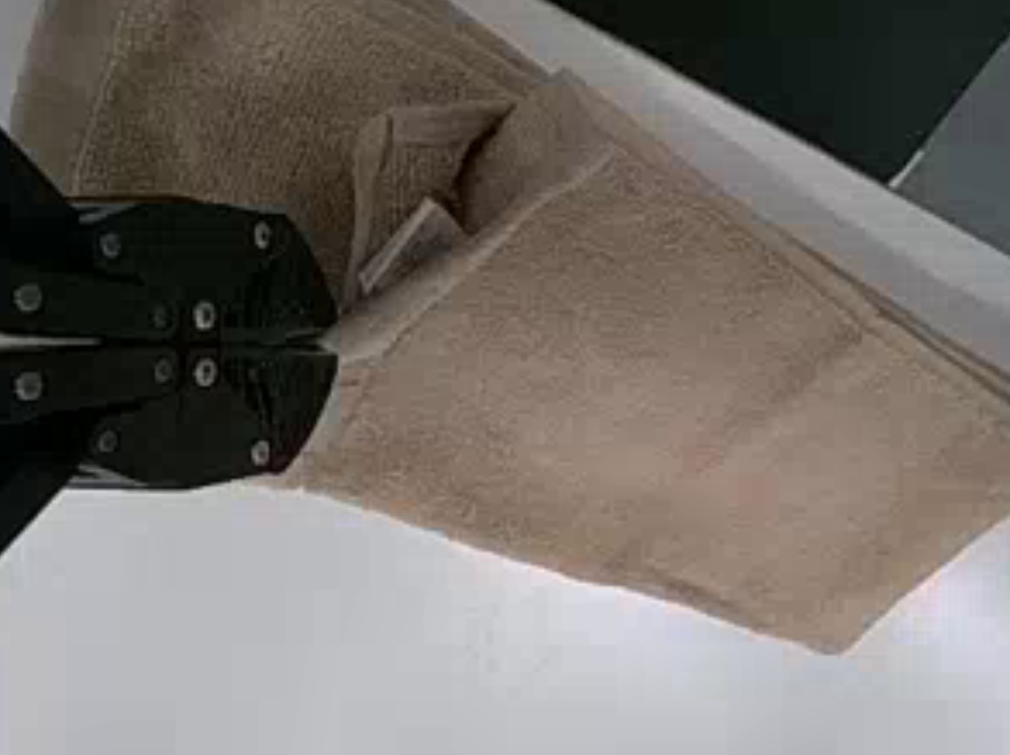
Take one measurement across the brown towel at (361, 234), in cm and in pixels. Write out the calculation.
True span ≈ 40.9 cm
Edges: (42, 17), (893, 598)
Span in pixels = √((893 - 42)² + (598 - 17)²) = 1030 px
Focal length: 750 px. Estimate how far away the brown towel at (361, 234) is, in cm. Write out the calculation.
Distance from the camera = focal length × true span / span in pixels = 750 × 40.9 / 1030 = 29.8 cm
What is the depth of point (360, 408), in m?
0.258
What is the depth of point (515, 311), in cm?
25.7
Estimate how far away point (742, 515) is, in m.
0.335
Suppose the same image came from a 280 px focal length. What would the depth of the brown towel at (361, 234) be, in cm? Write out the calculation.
Distance from the camera = focal length × true span / span in pixels = 280 × 40.9 / 1030 = 11.1 cm
